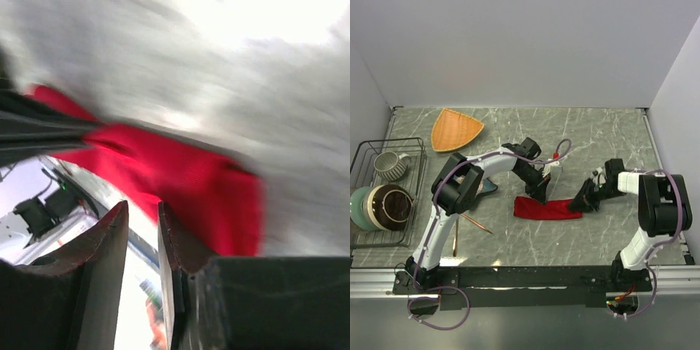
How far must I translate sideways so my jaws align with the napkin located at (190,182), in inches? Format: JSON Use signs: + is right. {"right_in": 0.9}
